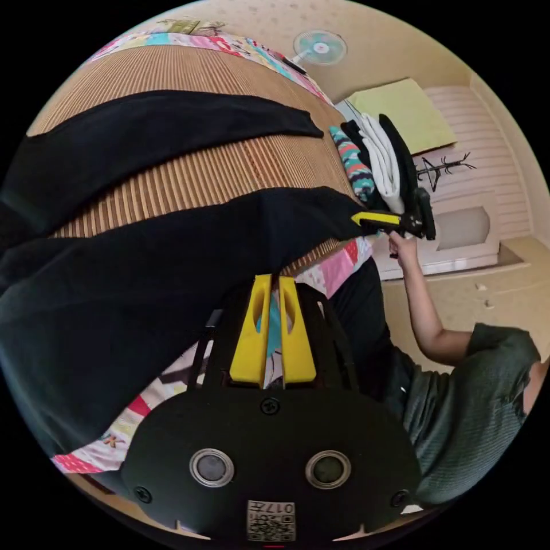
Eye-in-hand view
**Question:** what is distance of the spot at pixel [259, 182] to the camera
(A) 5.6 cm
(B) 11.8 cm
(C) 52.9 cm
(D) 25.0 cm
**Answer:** (D)

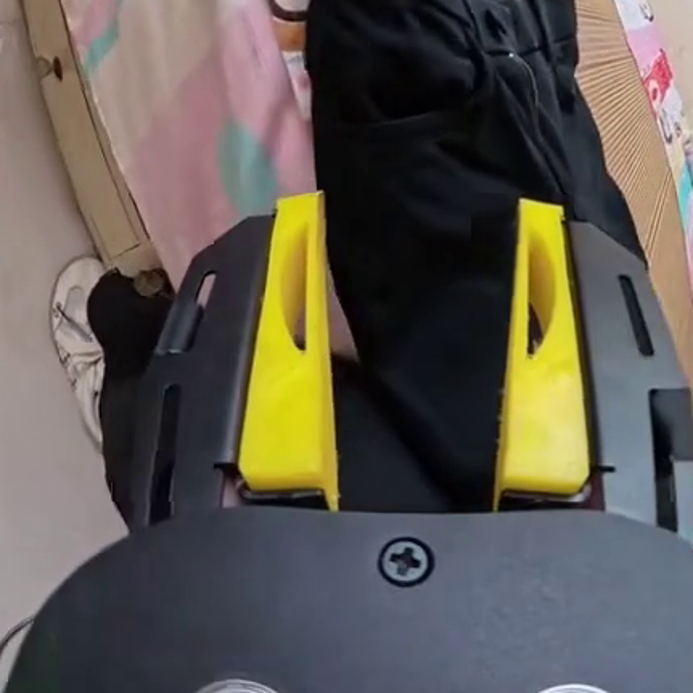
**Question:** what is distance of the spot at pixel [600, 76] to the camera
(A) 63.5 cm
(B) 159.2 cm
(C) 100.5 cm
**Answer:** (A)

